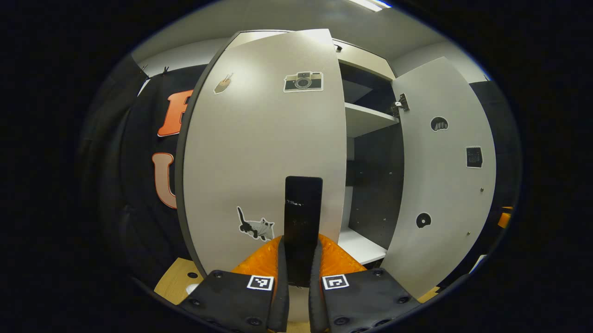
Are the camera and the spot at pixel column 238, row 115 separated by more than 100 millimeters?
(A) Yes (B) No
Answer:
A
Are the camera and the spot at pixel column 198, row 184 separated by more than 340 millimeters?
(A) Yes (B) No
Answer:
B
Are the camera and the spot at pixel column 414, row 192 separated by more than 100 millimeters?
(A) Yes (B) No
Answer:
A
